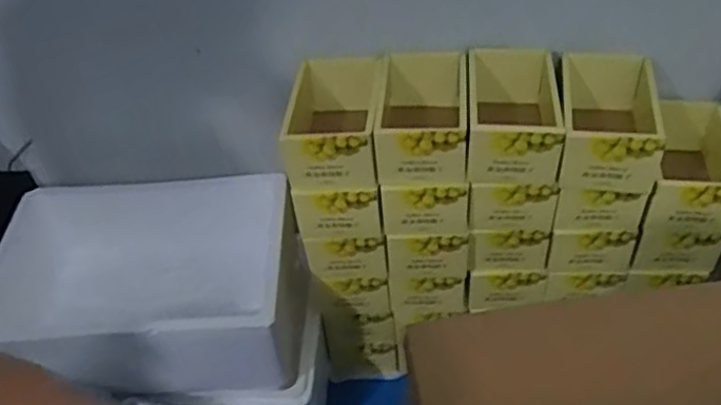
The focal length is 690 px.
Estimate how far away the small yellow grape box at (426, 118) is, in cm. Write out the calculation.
Opposite edges: (420, 51), (420, 184)
True size ≈ 21.7 cm
Size in pixels = 184 - 51 = 133 px
Distance from the camera = focal length × true size / size in pixels = 690 × 21.7 / 133 = 112.6 cm
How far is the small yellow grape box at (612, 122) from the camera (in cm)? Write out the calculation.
Opposite edges: (611, 55), (612, 190)
True size ≈ 21.7 cm
Size in pixels = √((612 - 611)² + (190 - 55)²) = 135 px
Distance from the camera = focal length × true size / size in pixels = 690 × 21.7 / 135 = 110.9 cm
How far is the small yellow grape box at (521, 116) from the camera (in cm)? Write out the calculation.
Opposite edges: (515, 48), (515, 184)
True size ≈ 21.8 cm
Size in pixels = 184 - 48 = 136 px
Distance from the camera = focal length × true size / size in pixels = 690 × 21.8 / 136 = 110.6 cm
